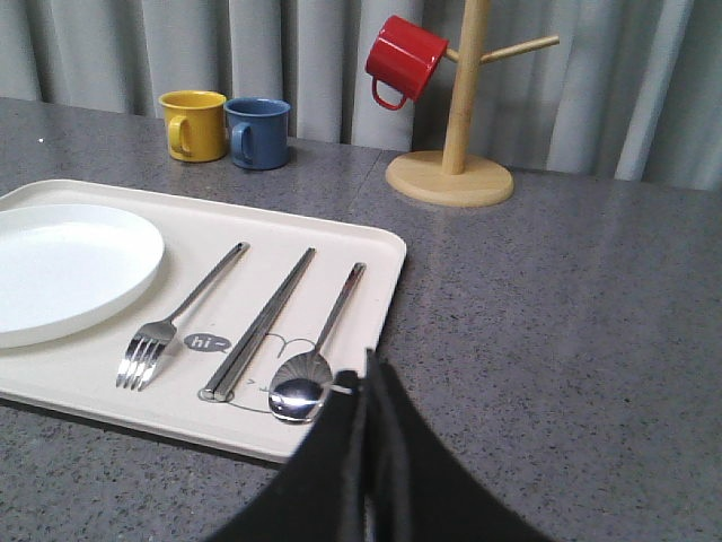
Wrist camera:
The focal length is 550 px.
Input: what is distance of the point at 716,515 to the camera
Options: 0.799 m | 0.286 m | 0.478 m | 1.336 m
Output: 0.286 m
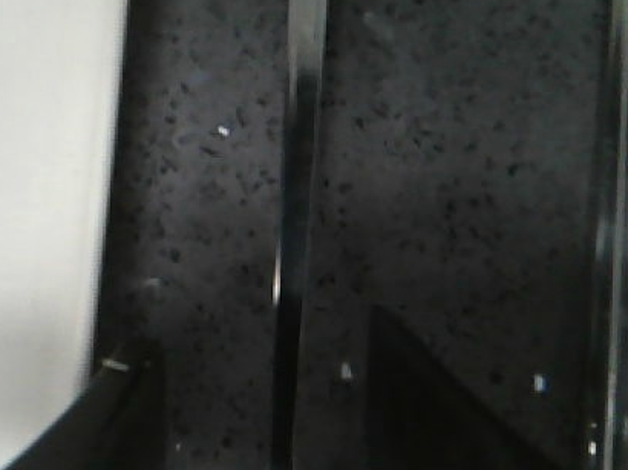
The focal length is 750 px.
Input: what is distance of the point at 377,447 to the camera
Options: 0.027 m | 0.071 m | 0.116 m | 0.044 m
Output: 0.116 m
